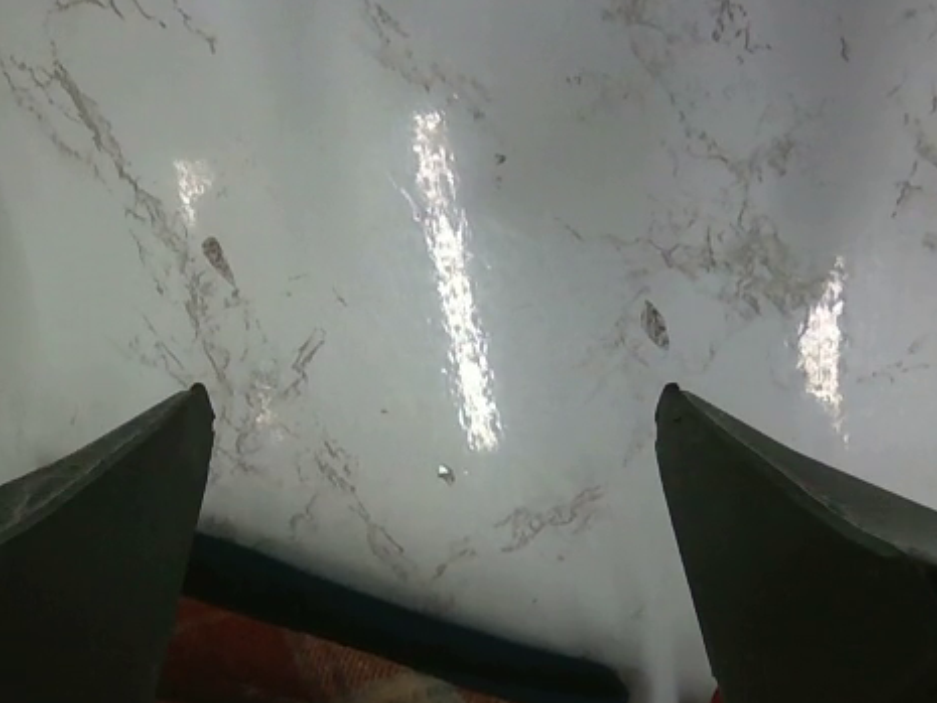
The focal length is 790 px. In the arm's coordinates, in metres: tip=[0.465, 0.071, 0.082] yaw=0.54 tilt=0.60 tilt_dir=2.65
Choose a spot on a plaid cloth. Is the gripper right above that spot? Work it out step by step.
Plaid cloth: pixel (264, 701)
Going straight down, the gripper lands at: (517, 295)
Error right in the image ~ -0.066 m
Error up in the image ~ -0.128 m
Image right, in the arm's axes = (cos(yaw), sin(yaw)) = (cos(0.54), sin(0.54)) = (0.858, 0.514)
Image up, in the arm's axes = (-sin(yaw), cos(yaw)) = (-0.514, 0.858)
Move = error right * image right + error up * image up = -0.066 * (0.858, 0.514) + (-0.128) * (-0.514, 0.858) = (0.009, -0.144) m
New position = tip + move = (0.465, 0.071) + (0.009, -0.144) = (0.474, -0.073) m
Distance to move = sqrt(0.009**2 + (-0.144)**2) = 0.144 m
Lined up (within 0.02 m)? 0.144 >= 0.02, so no
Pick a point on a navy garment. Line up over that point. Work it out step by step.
Navy garment: pixel (577, 695)
Going straight down, the gripper lands at: (517, 295)
Error right in the image ~ 0.024 m
Error up in the image ~ -0.125 m
Image right, in the arm's axes = (cos(yaw), sin(yaw)) = (cos(0.54), sin(0.54)) = (0.858, 0.514)
Image up, in the arm's axes = (-sin(yaw), cos(yaw)) = (-0.514, 0.858)
Move = error right * image right + error up * image up = 0.024 * (0.858, 0.514) + (-0.125) * (-0.514, 0.858) = (0.085, -0.095) m
New position = tip + move = (0.465, 0.071) + (0.085, -0.095) = (0.550, -0.024) m
Distance to move = sqrt(0.085**2 + (-0.095)**2) = 0.127 m
Lined up before moving (within 0.02 m)? 0.127 >= 0.02, so no
